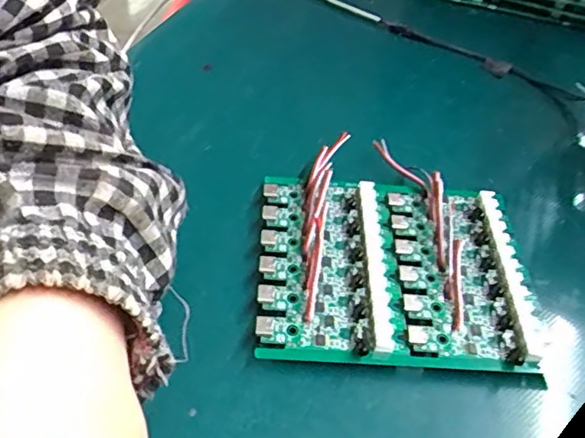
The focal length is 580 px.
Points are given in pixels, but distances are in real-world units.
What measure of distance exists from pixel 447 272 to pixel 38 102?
0.600 ft

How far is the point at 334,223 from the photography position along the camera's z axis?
285 millimetres

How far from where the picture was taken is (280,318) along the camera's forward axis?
0.24 meters

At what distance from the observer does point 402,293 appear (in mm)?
257

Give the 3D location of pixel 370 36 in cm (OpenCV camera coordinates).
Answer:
(5.8, -13.6, 43.6)

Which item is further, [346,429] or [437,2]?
[437,2]

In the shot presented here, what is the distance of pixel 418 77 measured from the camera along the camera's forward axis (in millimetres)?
431

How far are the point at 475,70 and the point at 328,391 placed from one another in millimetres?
271

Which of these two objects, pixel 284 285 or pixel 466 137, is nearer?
pixel 284 285

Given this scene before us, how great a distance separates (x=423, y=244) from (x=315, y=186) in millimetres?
60

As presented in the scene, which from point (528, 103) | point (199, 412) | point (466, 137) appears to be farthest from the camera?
point (466, 137)

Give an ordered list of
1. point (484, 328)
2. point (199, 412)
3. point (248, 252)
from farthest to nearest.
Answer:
point (248, 252), point (484, 328), point (199, 412)

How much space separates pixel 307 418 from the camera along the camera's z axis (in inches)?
8.90

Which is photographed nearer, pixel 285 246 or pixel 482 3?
pixel 285 246

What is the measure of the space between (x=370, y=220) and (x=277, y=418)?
105 mm

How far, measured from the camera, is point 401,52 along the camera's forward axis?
0.42 metres

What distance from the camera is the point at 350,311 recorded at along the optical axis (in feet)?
0.81

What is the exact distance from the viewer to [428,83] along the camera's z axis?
0.43 m

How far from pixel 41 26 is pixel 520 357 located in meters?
0.23

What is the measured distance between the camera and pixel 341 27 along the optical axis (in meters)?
0.45

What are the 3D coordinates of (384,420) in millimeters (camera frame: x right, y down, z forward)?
(36, 79, 230)

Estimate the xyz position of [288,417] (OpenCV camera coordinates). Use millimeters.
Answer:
(-2, 77, 225)
